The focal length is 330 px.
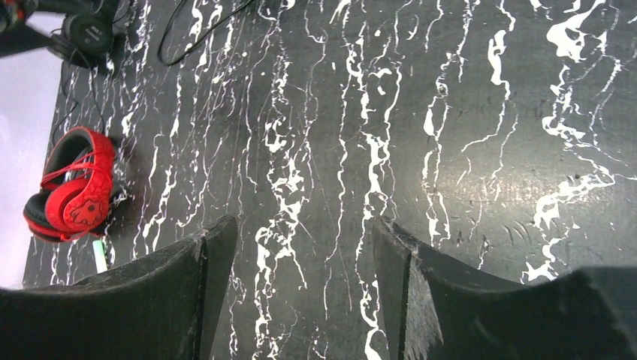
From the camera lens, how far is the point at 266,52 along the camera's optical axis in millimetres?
429

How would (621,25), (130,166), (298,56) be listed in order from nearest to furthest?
(621,25), (298,56), (130,166)

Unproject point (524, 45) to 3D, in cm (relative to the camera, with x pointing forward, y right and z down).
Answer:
(29.0, 18.5, -12.4)

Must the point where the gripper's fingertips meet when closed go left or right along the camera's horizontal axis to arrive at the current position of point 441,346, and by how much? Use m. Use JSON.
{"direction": "right", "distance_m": 0.033}

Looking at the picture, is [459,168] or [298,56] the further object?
[298,56]

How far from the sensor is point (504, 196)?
0.926 ft

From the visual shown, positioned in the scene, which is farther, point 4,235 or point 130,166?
point 4,235

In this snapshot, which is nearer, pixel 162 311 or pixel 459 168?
pixel 162 311

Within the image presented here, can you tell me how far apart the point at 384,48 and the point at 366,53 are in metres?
0.02

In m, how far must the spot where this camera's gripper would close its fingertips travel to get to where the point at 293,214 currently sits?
0.23

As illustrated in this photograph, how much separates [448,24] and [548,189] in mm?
184

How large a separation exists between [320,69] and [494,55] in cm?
18.4

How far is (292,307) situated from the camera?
1.189ft

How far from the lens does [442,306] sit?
0.07m

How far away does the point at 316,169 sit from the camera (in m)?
0.37

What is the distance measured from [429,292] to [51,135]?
0.84 metres

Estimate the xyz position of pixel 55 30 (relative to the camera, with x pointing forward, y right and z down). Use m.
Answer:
(0.681, -0.558, -0.324)

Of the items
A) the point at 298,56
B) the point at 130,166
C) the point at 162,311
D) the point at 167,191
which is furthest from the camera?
the point at 130,166

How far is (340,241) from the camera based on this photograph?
0.35 metres

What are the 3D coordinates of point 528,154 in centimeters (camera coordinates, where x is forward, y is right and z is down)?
(27.8, 18.0, -2.5)

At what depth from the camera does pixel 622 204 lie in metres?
0.24

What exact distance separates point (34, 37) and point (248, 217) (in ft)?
1.23

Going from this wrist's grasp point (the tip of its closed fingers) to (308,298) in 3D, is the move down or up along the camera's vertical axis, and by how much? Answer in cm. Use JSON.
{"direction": "down", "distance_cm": 10.8}

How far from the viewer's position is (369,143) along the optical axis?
346 millimetres

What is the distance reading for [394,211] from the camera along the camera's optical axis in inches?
12.78

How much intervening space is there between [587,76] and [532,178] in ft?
0.31

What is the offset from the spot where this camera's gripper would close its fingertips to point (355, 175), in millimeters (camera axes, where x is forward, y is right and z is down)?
(199, 47, -26)
